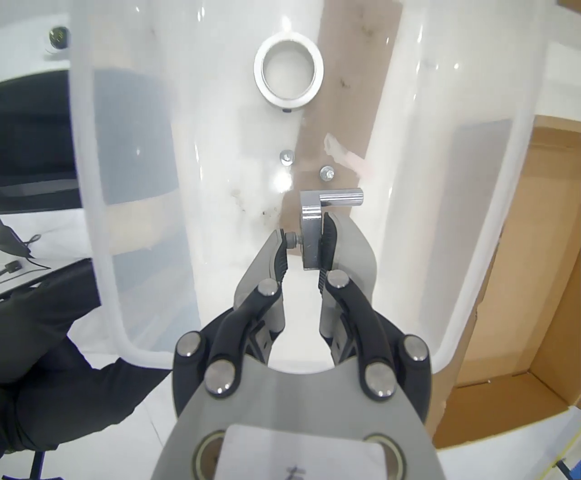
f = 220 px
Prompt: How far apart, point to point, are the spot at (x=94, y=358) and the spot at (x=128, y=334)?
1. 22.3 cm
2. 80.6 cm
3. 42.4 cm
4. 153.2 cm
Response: 4

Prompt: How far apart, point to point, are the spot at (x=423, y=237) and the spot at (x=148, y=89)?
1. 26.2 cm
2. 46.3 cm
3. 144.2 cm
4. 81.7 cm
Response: 1

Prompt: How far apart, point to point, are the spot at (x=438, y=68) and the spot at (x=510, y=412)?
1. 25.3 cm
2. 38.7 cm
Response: 2

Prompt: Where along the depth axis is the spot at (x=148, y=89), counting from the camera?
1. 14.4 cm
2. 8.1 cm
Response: 1

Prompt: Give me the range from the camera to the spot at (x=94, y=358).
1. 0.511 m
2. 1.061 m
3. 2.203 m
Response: 2

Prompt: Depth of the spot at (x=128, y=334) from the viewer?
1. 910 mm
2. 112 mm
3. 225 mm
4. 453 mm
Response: 2

